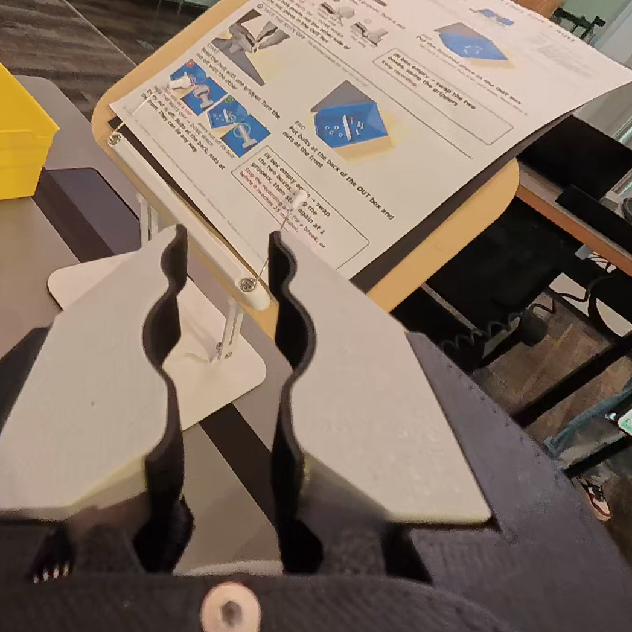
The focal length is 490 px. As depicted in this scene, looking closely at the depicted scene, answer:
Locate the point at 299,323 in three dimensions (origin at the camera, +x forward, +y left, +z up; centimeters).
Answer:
(10.2, 0.5, -0.1)

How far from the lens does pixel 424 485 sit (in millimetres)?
72

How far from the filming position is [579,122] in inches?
57.61

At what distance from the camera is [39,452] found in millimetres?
66

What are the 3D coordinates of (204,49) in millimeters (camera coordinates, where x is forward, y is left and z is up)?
(441, 109, 259)

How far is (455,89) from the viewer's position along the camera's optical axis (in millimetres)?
414

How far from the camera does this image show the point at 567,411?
3.228 m

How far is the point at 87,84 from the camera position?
10.242 feet

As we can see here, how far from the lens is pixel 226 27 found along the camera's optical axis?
0.446m

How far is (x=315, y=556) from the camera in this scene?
0.432 meters

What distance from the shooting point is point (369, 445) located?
76mm

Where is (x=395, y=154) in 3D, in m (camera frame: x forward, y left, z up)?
(0.394, -0.059, 0.130)
